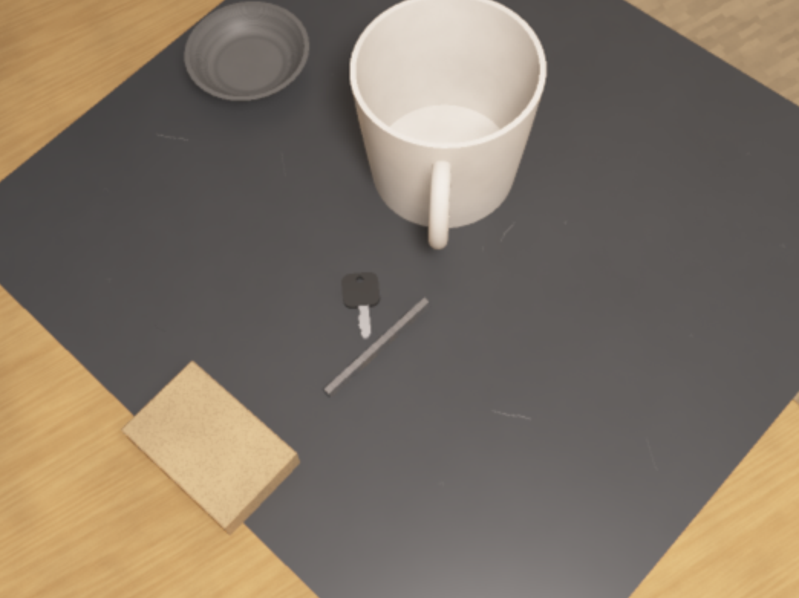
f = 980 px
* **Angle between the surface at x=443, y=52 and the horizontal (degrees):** 85
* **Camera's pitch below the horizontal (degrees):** 63
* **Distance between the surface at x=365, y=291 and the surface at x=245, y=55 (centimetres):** 18.4
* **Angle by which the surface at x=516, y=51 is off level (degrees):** 86
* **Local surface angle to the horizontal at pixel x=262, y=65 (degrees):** 0
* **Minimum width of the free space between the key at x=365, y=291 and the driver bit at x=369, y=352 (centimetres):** 0.5
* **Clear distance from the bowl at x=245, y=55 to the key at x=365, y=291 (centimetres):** 12.5
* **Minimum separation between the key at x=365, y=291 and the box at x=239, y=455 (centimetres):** 7.3
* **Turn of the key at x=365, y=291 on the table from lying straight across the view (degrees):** 84
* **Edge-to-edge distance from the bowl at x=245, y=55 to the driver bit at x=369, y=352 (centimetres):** 15.8
